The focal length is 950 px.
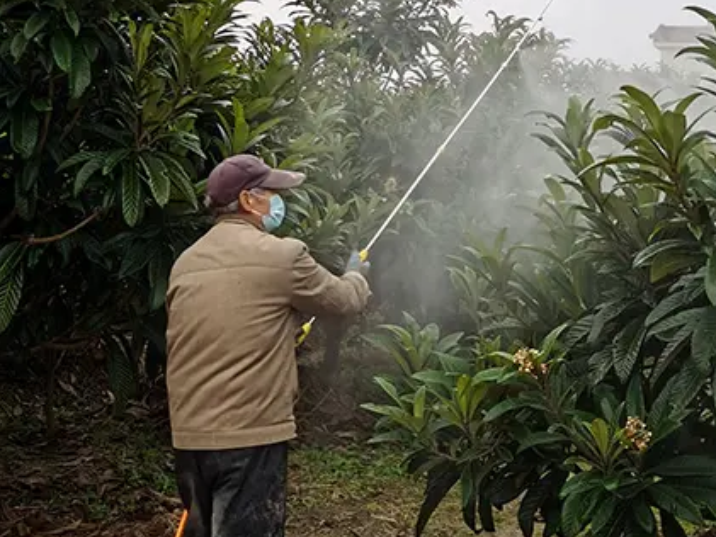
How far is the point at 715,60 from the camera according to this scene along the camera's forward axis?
2440mm

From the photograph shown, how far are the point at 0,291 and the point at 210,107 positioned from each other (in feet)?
3.46

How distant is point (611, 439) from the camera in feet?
7.76

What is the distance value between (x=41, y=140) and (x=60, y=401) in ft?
9.48

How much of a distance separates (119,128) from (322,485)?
7.88ft

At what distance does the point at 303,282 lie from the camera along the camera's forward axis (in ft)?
9.43

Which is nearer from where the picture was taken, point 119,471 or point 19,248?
point 19,248

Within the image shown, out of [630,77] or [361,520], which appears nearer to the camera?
[361,520]

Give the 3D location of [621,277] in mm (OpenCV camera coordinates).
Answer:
(723, 26, 2613)

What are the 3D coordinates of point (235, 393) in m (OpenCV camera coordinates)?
(-0.37, 0.37, 2.83)

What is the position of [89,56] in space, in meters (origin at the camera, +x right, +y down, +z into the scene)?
(-0.92, -0.73, 3.23)

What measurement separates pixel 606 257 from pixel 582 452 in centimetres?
55

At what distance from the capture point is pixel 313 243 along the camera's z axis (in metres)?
4.72

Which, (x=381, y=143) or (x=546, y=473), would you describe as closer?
(x=546, y=473)

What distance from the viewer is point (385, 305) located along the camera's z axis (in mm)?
6557

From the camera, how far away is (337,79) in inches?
259

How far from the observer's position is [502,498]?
289cm

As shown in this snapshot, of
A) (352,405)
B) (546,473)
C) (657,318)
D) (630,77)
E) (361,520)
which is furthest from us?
(630,77)

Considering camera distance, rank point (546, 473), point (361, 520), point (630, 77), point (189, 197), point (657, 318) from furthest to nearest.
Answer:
point (630, 77)
point (361, 520)
point (189, 197)
point (546, 473)
point (657, 318)

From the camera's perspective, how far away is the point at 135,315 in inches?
153

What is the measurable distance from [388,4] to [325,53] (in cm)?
237

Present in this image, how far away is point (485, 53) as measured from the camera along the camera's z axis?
6.72 metres

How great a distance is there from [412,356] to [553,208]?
66 cm
